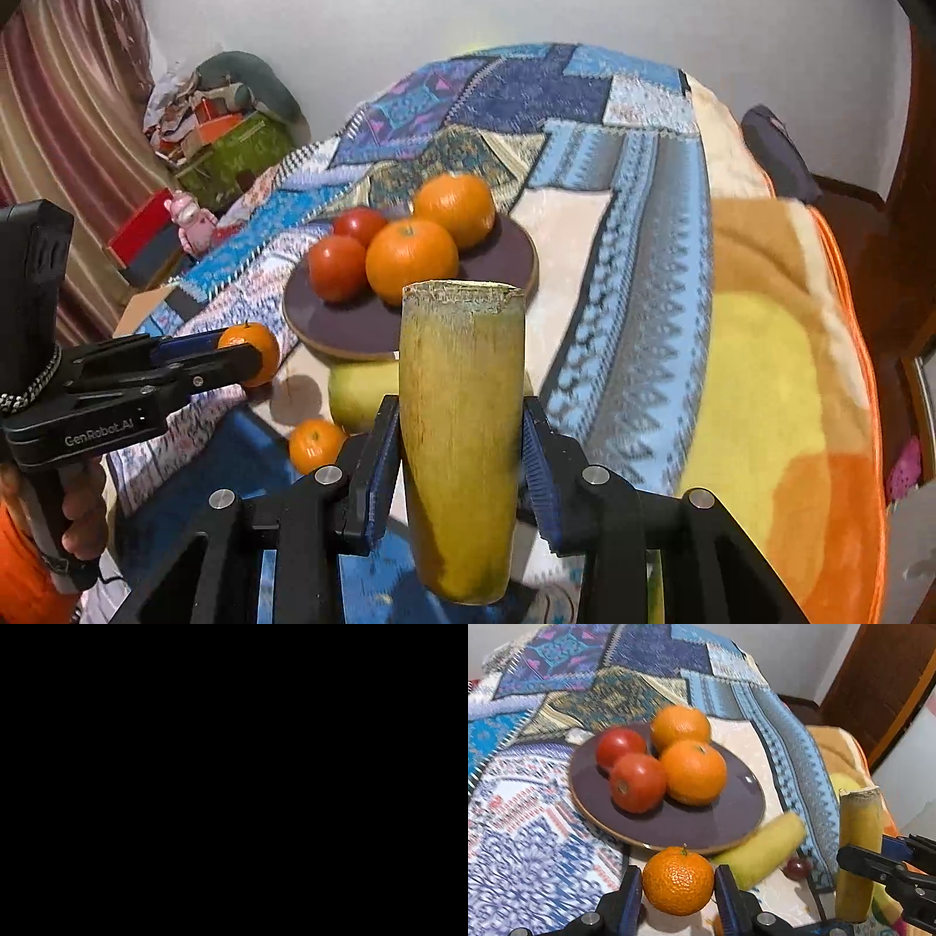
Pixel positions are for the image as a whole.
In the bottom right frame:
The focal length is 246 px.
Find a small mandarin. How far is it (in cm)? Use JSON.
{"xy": [678, 881], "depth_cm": 10.8}
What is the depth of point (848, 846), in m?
0.136
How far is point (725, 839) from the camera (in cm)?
19.5
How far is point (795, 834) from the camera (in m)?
0.202
